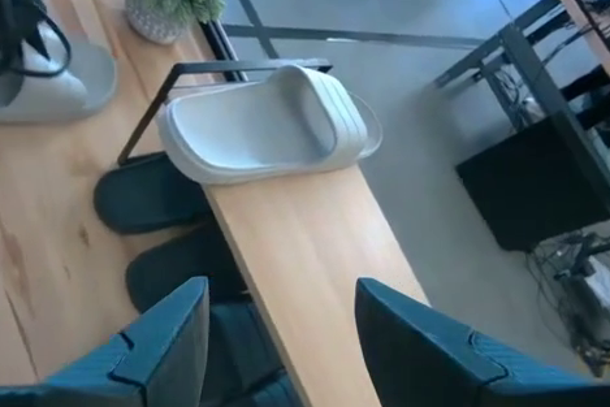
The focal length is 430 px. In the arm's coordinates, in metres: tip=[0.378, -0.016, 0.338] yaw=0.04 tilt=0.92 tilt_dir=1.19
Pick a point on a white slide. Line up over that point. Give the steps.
White slide: at (262, 121)
Where the gripper would land: (86, 390)
Offset right in the picture ≈ 0.092 m
Offset up in the picture ≈ 0.225 m
Picture right, in the arm's axes = (cos(yaw), sin(yaw)) = (cos(0.04), sin(0.04)) = (0.999, 0.040)
Picture up, in the arm's axes = (-sin(yaw), cos(yaw)) = (-0.040, 0.999)
Move = offset right · picture right + offset up · picture up = 0.092 · (0.999, 0.040) + 0.225 · (-0.040, 0.999) = (0.083, 0.228) m
Goal = tip + move = (0.378, -0.016) + (0.083, 0.228) = (0.461, 0.212) m
Distance to move = √(0.083² + 0.228²) = 0.243 m
Lined up before moving (within 0.02 m)? 0.243 ≥ 0.02, so no
